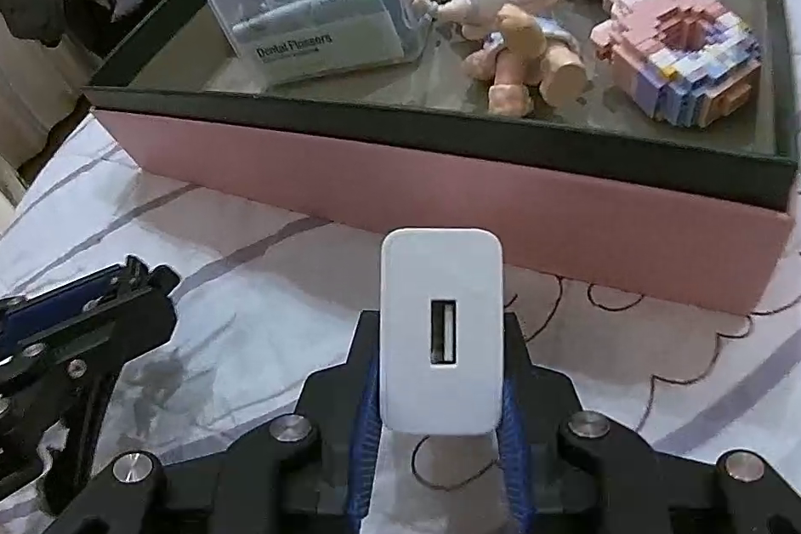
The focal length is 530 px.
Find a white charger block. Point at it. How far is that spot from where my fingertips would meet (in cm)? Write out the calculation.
Where the fingertips would meet: at (438, 343), depth ~ 12.9 cm
White charger block: at (441, 323), depth ~ 9.7 cm
Ahead = object depth - fingertip depth = 9.7 - 12.9 = -3.2 cm
Right of the fingertips ~ 0.0 cm
Down from the fingertips ~ -1.3 cm
Distance = sqrt(ahead**2 + right**2 + down**2) = sqrt((-3.2)**2 + 0.0**2 + (-1.3)**2) = 3.5 cm
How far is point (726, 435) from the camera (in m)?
0.106
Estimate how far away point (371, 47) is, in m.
0.217
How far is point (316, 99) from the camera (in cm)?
13.6
